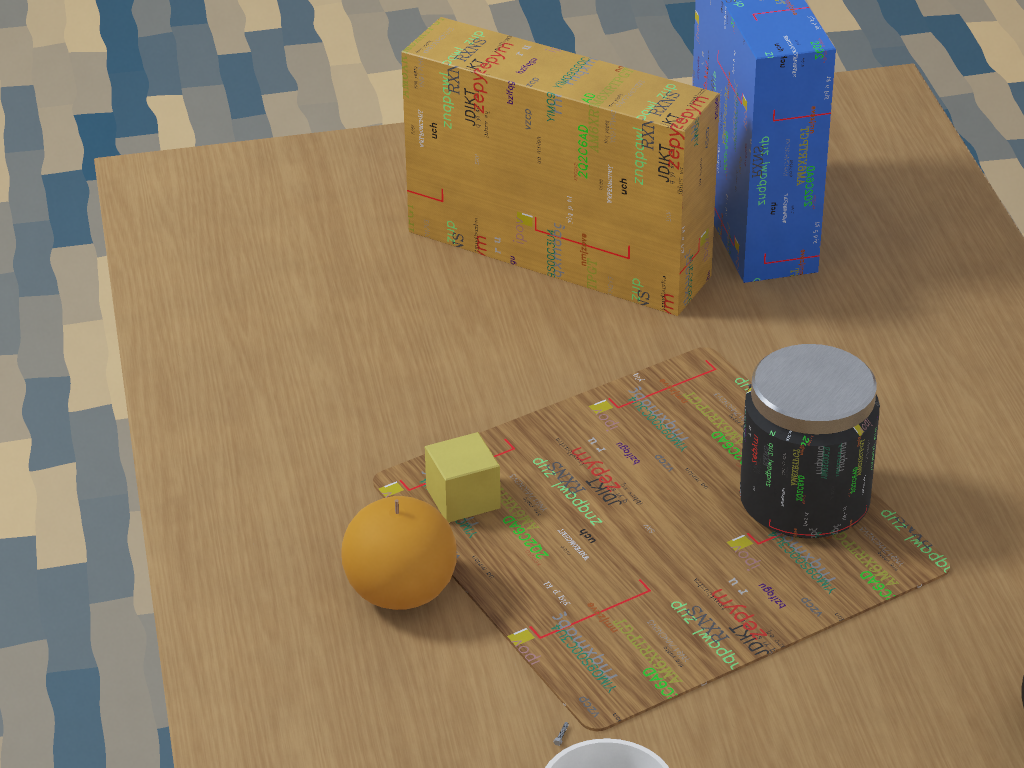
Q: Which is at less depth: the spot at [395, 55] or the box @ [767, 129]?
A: The box @ [767, 129] is in front.
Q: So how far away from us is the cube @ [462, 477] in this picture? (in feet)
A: I'd say 5.6 ft.
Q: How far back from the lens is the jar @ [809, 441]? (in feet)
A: Approximately 5.4 ft.
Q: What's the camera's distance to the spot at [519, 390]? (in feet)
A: Depth: 6.1 ft.
